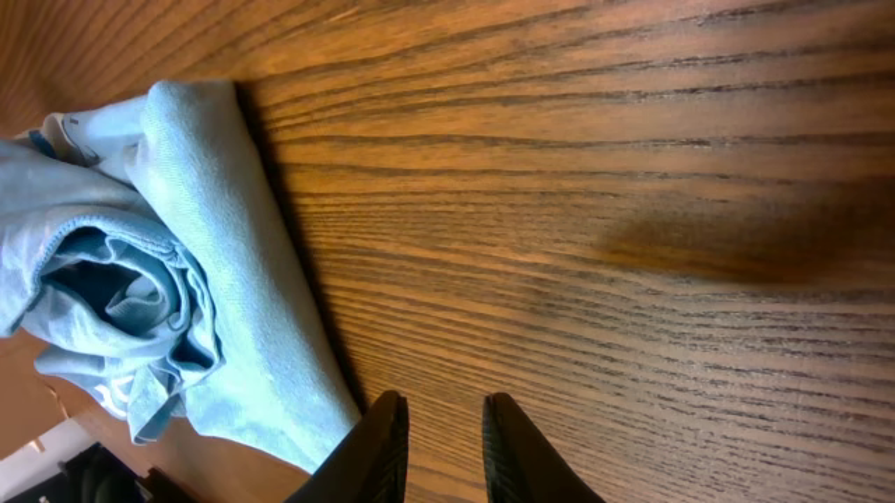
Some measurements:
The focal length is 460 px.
Query: How far to the side of the end effector does the fabric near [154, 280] lie? Answer in a sentence.
Result: The left-right offset of the fabric with respect to the end effector is 131 mm left.
Query: How far does the TCP still need to travel forward to reach the level of the fabric? Answer in a sentence.
Result: For the fingertips to be even with the fabric, the arm must advance 107 mm.
